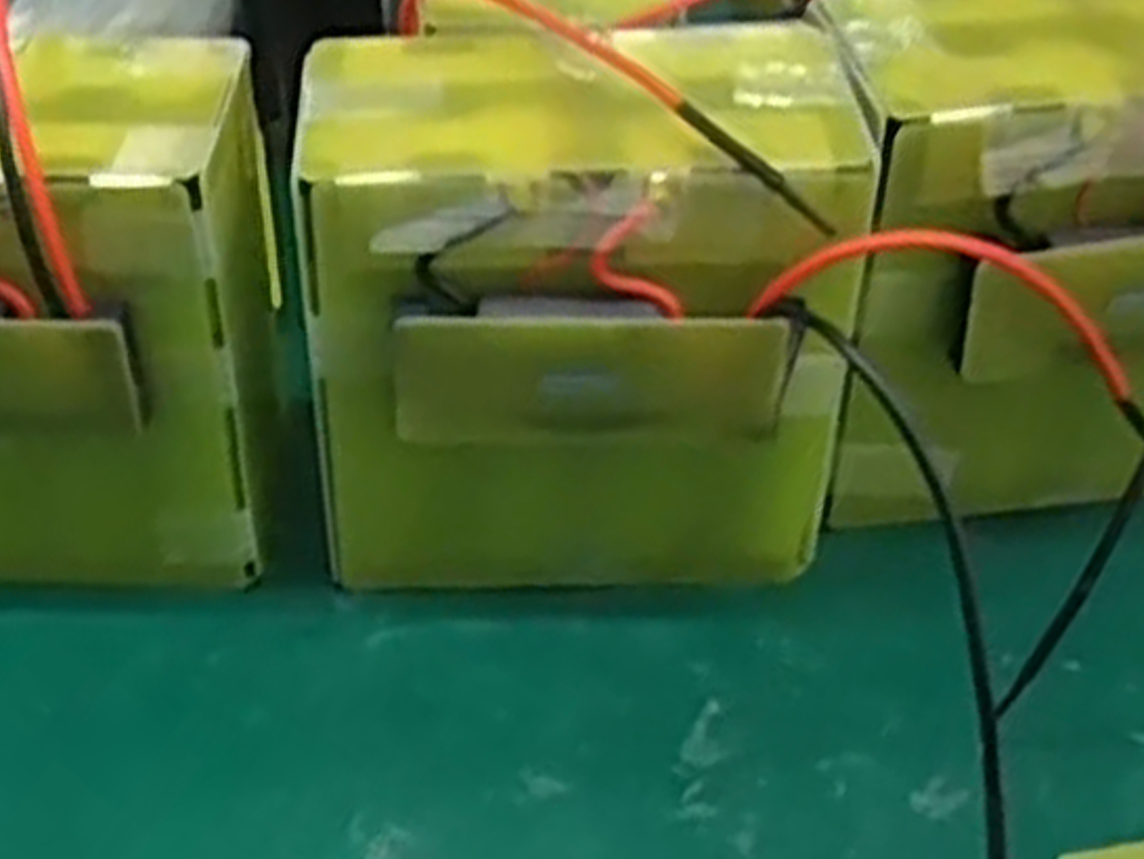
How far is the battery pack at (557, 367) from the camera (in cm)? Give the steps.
Edge pixels: (291, 208), (874, 208)
Actual span ~ 15.9 cm
Apparent span = 874 - 291 = 583 px
Focal length ~ 1620 px
Depth = focal length * actual span / apparent span = 1620 * 15.9 / 583 = 44.2 cm
